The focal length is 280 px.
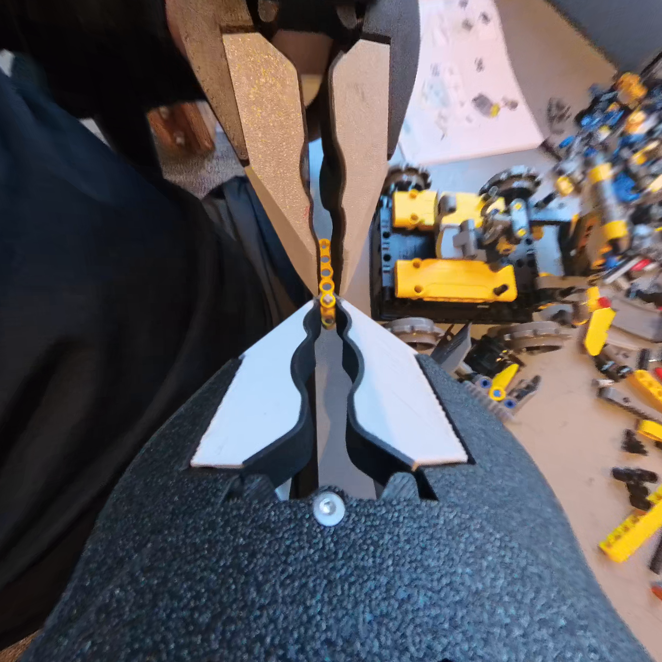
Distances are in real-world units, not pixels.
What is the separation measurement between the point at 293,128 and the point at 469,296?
0.127 metres

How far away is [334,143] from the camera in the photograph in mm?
116

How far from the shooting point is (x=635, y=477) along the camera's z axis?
0.177m

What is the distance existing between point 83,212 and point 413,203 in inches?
7.15

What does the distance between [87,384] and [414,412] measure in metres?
0.143

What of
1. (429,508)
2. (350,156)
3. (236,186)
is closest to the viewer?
(429,508)

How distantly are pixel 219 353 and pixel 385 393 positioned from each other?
0.142m

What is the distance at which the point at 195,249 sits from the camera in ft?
0.639

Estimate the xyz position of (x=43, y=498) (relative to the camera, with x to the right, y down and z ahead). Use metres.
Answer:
(-0.125, 0.072, 0.120)

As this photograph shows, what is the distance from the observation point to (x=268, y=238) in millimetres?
313

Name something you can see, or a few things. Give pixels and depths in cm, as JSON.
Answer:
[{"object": "white instruction sheet", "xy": [465, 89], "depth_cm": 25.2}]

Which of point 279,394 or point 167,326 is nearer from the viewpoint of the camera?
point 279,394

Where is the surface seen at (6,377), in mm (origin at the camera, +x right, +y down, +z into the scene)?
(-127, 18, 108)

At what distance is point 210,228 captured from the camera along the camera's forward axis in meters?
0.222

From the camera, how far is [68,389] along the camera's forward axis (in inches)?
4.81

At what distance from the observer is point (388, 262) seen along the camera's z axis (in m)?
0.178

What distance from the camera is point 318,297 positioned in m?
0.136
